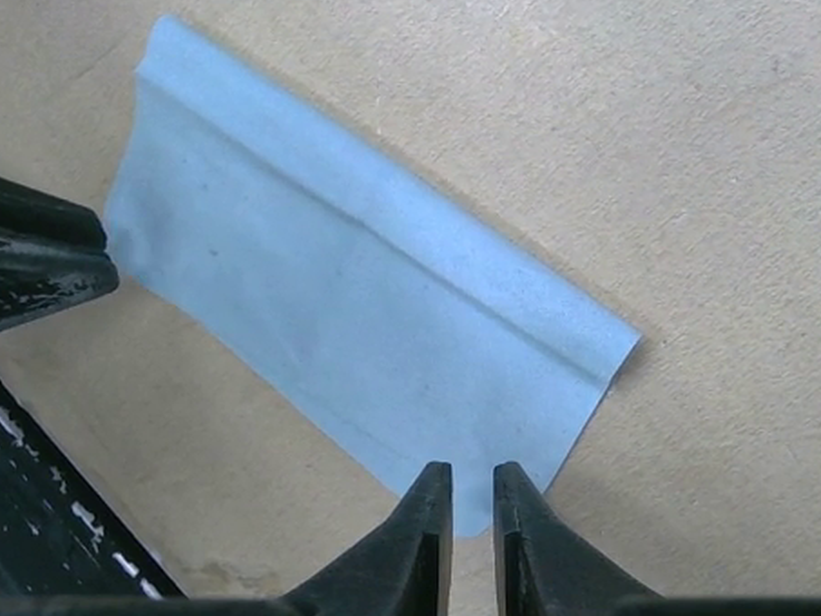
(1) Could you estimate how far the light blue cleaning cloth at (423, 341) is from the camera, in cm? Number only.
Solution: 17.1
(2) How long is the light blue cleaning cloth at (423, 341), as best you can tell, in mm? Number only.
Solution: 138
